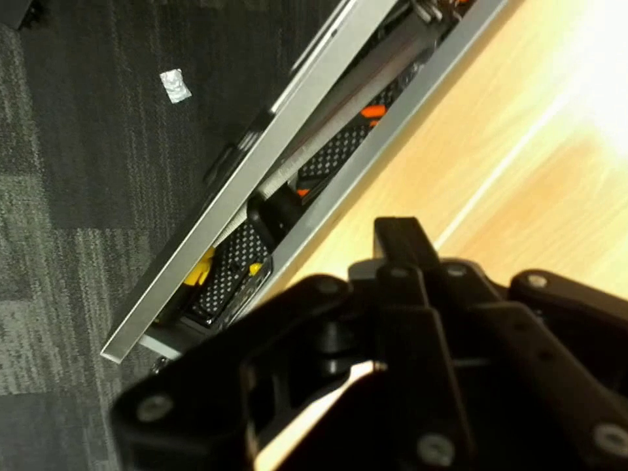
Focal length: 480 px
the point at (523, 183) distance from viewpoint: 278 millimetres
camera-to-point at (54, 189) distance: 1143 millimetres
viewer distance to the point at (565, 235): 291 millimetres
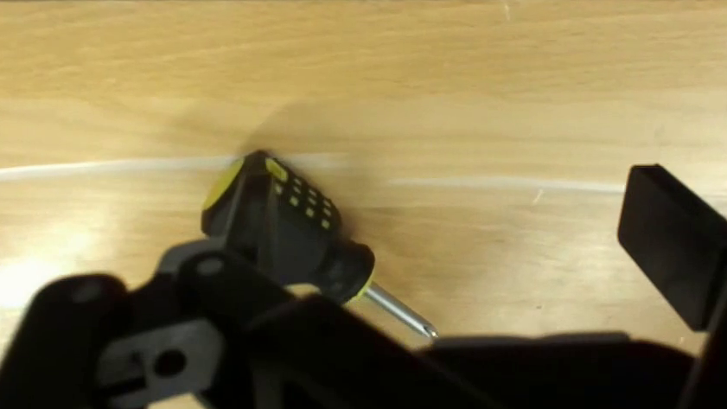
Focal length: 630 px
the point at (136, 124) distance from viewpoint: 213 millimetres
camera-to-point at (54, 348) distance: 94 millimetres
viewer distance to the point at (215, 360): 109 millimetres
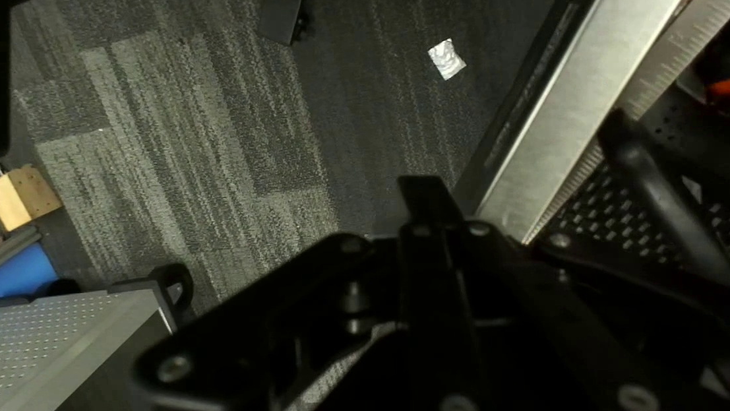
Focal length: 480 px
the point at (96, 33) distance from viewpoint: 1051 millimetres
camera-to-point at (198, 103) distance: 1061 millimetres
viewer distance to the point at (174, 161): 1137 millimetres
